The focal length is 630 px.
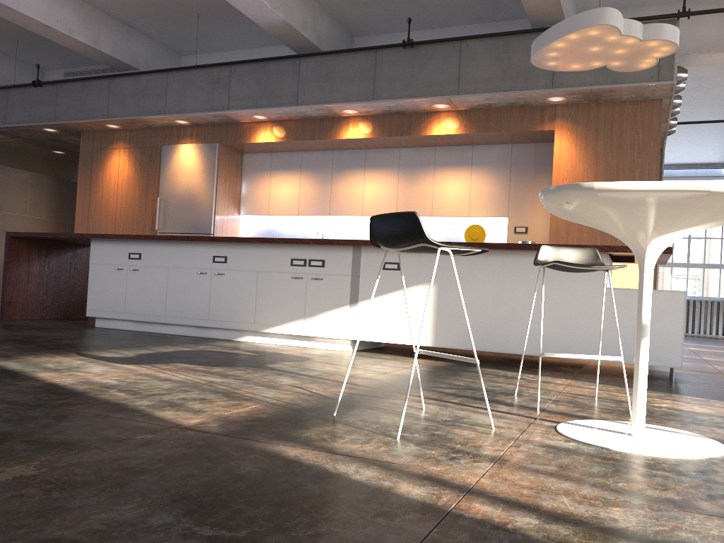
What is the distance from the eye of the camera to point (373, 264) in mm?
5348

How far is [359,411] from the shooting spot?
8.82 feet

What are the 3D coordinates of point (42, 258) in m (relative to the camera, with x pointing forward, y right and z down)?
(7.22, -3.99, -0.31)

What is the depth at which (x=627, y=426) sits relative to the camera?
267 centimetres

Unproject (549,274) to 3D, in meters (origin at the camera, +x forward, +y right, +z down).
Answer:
(4.81, 1.23, -0.08)

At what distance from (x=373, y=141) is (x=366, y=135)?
0.55 feet

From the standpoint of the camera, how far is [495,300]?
4.95 m

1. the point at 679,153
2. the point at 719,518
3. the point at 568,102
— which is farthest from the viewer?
the point at 679,153

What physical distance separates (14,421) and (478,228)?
5967mm

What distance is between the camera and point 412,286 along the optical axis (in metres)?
5.21

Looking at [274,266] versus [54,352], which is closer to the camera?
[54,352]

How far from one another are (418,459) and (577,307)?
10.1ft

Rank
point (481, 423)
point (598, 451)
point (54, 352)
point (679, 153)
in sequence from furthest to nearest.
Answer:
point (679, 153)
point (54, 352)
point (481, 423)
point (598, 451)

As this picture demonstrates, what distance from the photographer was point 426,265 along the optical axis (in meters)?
5.17

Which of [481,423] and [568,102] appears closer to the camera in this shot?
[481,423]

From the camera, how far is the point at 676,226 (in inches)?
91.5

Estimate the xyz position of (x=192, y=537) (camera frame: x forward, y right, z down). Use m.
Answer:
(1.25, -0.39, 0.50)

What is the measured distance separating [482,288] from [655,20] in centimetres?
339

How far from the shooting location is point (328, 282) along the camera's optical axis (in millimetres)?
5498

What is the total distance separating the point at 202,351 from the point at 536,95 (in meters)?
4.34

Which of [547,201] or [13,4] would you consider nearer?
[547,201]

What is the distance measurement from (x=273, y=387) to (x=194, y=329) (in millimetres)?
3129

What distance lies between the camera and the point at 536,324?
4.83 metres
